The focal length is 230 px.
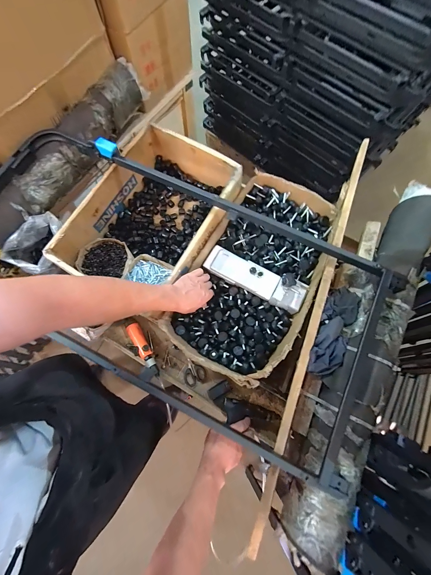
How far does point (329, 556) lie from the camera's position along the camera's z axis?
0.446m

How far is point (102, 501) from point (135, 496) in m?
0.745

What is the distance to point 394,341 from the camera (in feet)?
1.765

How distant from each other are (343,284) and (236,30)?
54.42 inches

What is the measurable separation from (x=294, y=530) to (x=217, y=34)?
1.901 m

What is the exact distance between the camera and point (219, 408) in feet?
2.298

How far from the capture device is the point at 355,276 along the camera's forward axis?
2.120 feet

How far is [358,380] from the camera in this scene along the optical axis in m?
0.515

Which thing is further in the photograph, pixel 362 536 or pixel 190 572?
pixel 362 536

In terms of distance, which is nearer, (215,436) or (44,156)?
(215,436)

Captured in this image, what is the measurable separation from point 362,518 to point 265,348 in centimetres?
37.5

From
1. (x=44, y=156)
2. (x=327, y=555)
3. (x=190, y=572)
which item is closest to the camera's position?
(x=190, y=572)

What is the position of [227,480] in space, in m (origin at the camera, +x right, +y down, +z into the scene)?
(0.079, 1.255, 1.513)

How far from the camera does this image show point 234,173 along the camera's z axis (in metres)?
0.673

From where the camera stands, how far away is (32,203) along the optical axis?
67.7 cm

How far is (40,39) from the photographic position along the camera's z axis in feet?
1.918

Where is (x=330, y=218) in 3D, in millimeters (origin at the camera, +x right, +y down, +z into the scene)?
(359, -217, 726)

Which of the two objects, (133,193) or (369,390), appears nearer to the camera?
(369,390)

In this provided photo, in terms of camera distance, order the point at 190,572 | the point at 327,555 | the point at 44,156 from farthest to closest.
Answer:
the point at 44,156 > the point at 327,555 > the point at 190,572

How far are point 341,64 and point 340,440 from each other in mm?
1245

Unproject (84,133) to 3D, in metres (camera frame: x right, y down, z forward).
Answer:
(-0.410, -0.482, 0.716)

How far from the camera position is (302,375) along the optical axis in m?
0.539

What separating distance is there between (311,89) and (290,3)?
28.6 cm
